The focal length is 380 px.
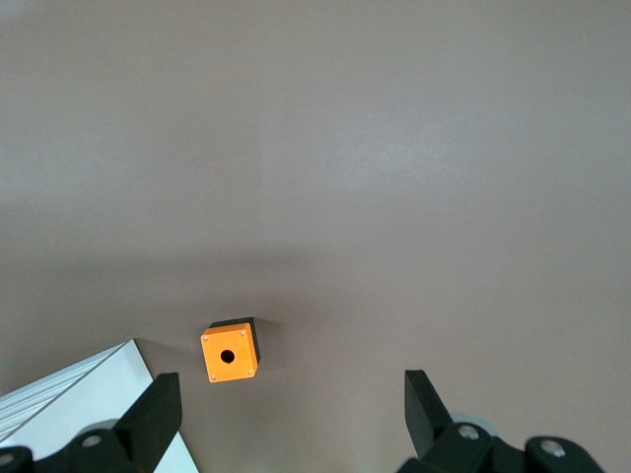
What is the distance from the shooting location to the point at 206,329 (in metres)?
0.648

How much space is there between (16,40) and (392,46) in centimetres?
59.3

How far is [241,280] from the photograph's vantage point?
0.638m

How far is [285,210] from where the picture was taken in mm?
622

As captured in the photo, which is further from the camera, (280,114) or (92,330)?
(92,330)

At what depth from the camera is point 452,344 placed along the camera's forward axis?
2.110ft

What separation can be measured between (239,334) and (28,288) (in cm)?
38.6

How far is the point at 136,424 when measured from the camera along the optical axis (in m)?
0.114

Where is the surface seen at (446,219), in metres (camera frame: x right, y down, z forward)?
(0.208, -0.031, 0.618)

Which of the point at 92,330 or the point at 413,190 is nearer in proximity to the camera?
the point at 413,190

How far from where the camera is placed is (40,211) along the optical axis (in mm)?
631

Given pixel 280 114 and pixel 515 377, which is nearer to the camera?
pixel 280 114

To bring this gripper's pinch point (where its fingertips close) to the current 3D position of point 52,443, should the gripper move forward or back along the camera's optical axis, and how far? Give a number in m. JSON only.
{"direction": "forward", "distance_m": 0.256}

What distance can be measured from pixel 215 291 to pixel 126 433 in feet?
1.772

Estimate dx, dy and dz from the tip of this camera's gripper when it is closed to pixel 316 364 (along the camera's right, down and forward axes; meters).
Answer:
(0.009, 0.156, 0.489)

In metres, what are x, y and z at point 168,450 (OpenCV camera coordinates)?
(-0.246, 0.350, 0.621)

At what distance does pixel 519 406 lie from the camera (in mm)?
654

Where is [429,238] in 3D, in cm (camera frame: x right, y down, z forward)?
(18.2, 0.1, 62.3)

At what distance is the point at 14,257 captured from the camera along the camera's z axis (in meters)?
0.641

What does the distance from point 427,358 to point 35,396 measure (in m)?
0.598

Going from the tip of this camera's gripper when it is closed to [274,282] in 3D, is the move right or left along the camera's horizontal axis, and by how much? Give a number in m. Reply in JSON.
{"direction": "left", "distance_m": 0.061}

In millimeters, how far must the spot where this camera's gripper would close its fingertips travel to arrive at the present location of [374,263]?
477

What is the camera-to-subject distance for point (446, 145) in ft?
1.982

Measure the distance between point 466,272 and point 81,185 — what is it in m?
0.652

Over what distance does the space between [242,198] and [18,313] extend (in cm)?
44.1
